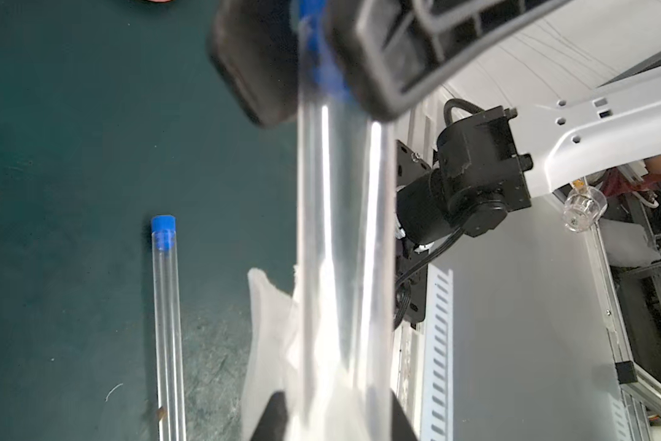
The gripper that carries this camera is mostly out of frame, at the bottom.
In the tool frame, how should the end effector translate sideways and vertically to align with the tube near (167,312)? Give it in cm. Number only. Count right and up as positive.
(-10.7, -10.5)
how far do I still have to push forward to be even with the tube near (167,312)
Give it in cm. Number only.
14.3
